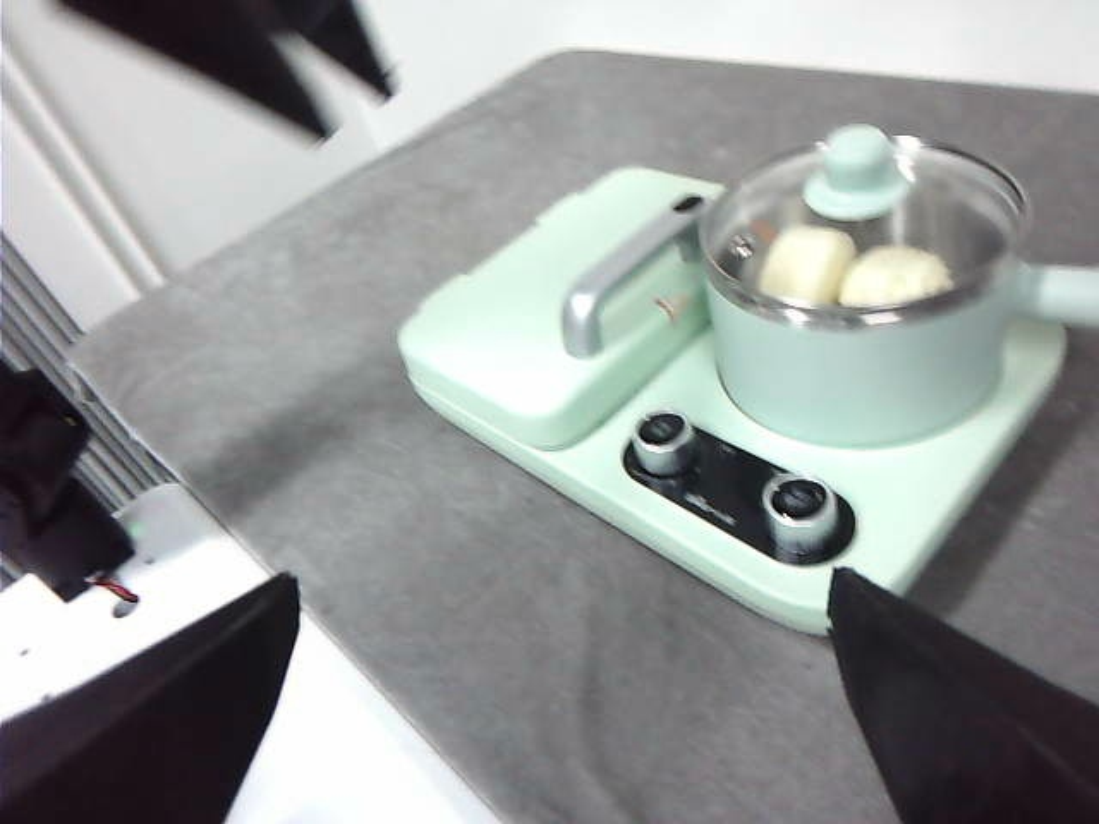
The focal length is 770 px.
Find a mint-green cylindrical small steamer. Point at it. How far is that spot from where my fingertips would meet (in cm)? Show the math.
Where the fingertips would meet: pixel (569, 595), depth ≈ 12.3 cm
Mint-green cylindrical small steamer: pixel (880, 364), depth ≈ 36.7 cm
Ahead = object depth - fingertip depth = 36.7 - 12.3 = 24.4 cm
Right of the fingertips ≈ 14.9 cm
Down from the fingertips ≈ -5.1 cm
Distance = √(ahead² + right² + down²) = √(24.4² + 14.9² + (-5.1)²) = 29.0 cm
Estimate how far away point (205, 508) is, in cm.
58.1
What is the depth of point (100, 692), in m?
0.085
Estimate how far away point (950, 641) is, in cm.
9.6
